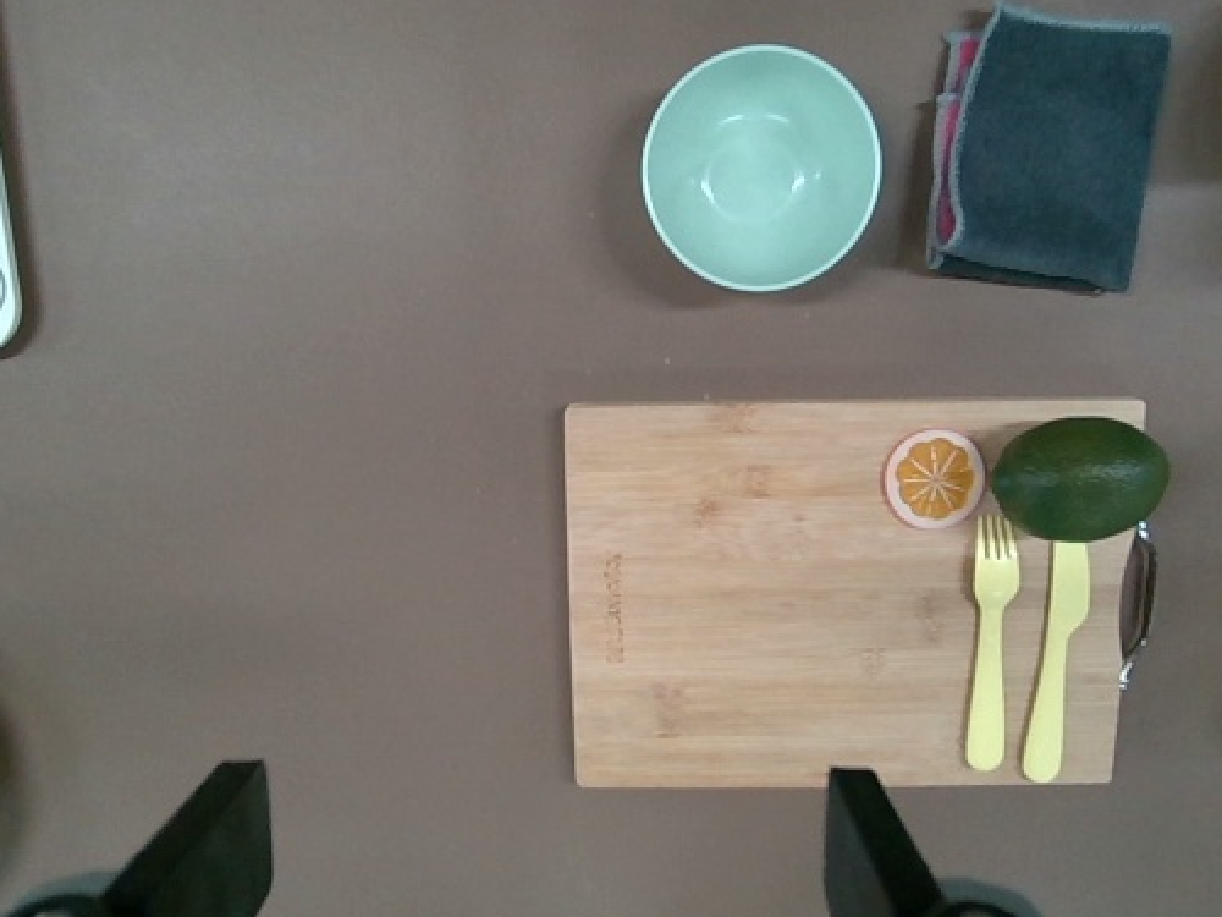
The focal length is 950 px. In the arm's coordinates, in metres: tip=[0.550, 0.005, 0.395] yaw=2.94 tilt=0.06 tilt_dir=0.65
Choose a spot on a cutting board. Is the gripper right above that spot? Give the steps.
Cutting board: at (810, 592)
Where the gripper would land: (621, 441)
Offset right in the picture: about 0.111 m
Offset up in the picture: about -0.092 m
Picture right, in the arm's axes = (cos(yaw), sin(yaw)) = (cos(2.94), sin(2.94)) = (-0.980, 0.200)
Picture up, in the arm's axes = (-sin(yaw), cos(yaw)) = (-0.200, -0.980)
Move = offset right * picture right + offset up * picture up = 0.111 * (-0.980, 0.200) + (-0.092) * (-0.200, -0.980) = (-0.090, 0.112) m
Goal = tip + move = (0.550, 0.005) + (-0.090, 0.112) = (0.460, 0.117) m
Distance to move = sqrt((-0.090)^2 + 0.112^2) = 0.144 m
Lined up (within 0.02 m)? 0.144 >= 0.02, so no
